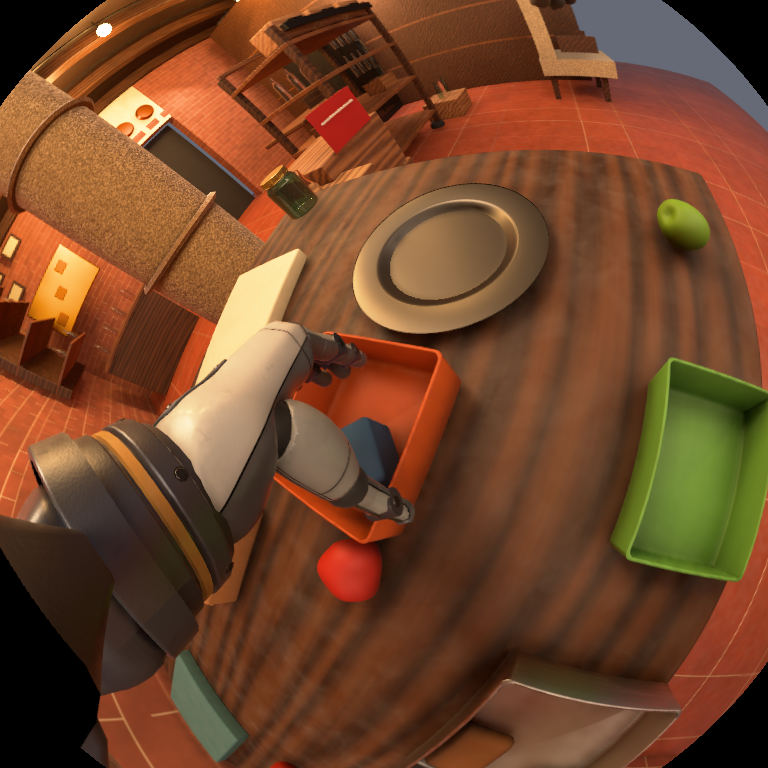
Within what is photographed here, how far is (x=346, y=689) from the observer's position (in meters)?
0.188

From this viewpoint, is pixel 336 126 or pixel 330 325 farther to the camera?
pixel 336 126

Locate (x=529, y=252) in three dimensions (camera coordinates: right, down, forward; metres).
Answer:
(0.151, -0.137, 0.248)

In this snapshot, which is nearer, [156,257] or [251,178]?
[156,257]

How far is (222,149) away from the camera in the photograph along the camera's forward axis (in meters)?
3.072

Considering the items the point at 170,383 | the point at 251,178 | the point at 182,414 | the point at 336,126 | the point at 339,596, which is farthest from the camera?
the point at 251,178

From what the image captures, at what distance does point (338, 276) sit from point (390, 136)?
4.357ft

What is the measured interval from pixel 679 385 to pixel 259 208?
16.129 feet

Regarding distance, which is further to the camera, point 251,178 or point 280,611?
point 251,178

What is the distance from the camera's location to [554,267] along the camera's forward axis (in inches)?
9.68

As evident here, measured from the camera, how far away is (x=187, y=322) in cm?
293.3

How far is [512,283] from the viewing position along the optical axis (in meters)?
0.248

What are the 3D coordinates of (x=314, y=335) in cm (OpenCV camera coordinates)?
(-3.7, -2.6, 14.8)

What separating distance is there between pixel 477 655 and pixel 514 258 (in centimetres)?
38.3

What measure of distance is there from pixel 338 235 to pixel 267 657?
0.695 metres

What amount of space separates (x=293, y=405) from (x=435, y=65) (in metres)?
4.589

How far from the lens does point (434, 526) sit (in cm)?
22.6

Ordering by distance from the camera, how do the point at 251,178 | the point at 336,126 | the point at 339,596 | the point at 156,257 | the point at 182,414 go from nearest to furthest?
the point at 182,414, the point at 339,596, the point at 156,257, the point at 336,126, the point at 251,178

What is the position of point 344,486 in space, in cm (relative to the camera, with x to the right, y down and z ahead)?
(-1.6, 4.2, 11.1)

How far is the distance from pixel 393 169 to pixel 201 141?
5.123m

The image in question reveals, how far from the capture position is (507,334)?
25.2 cm

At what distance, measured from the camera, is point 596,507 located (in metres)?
0.164

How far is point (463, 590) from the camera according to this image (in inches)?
7.54
